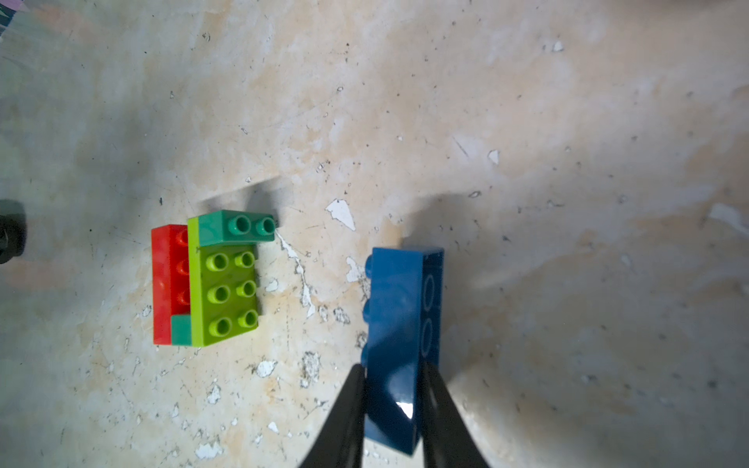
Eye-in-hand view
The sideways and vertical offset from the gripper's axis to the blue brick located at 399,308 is 4 millimetres to the right and 27 millimetres up.
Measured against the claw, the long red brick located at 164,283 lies left.
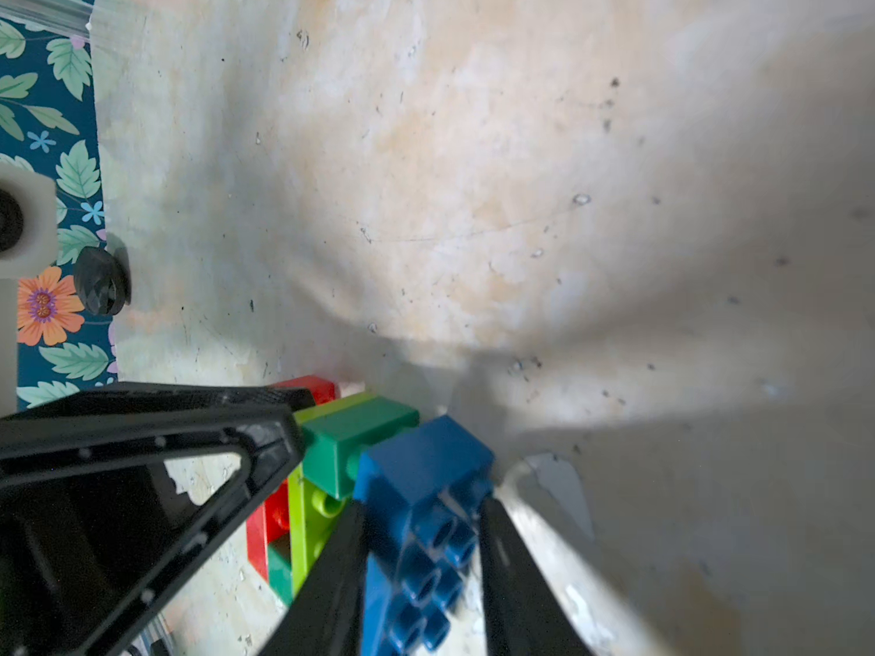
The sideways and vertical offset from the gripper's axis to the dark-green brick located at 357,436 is 17 millimetres to the left and 6 millimetres up.
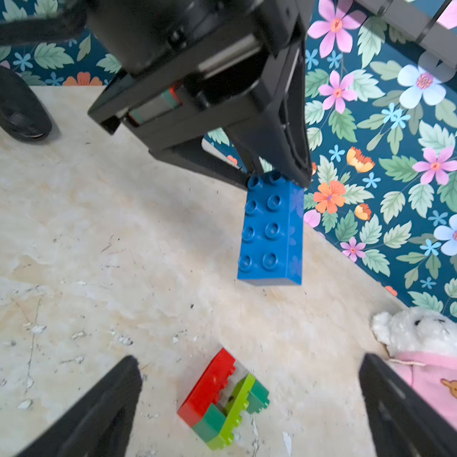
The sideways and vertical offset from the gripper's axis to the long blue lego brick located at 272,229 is 15 millimetres to the right and 21 millimetres up.
